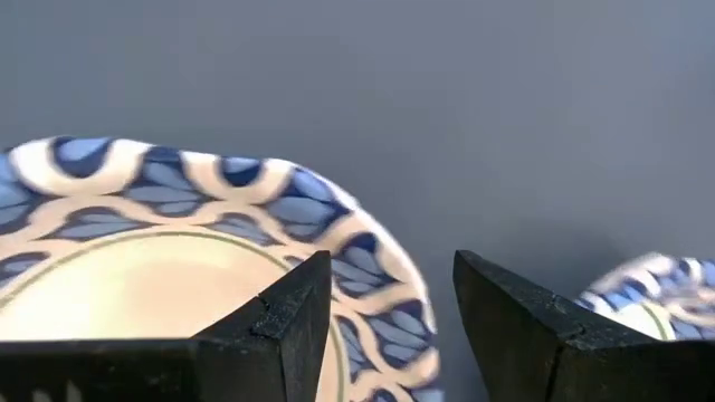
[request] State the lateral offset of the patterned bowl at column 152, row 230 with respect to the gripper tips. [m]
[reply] left 0.081 m
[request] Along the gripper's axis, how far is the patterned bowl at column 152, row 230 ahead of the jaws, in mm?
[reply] 15 mm
